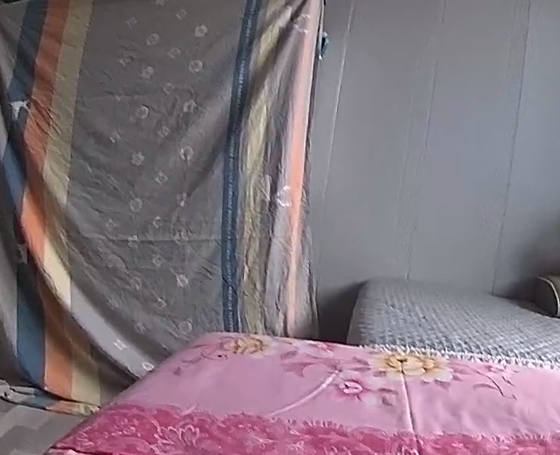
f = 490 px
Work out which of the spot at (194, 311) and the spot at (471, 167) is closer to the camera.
the spot at (194, 311)
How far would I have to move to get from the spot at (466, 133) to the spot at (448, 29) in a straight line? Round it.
about 0.5 m
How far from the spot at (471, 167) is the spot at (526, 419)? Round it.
about 1.7 m
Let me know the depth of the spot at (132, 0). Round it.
about 1.7 m
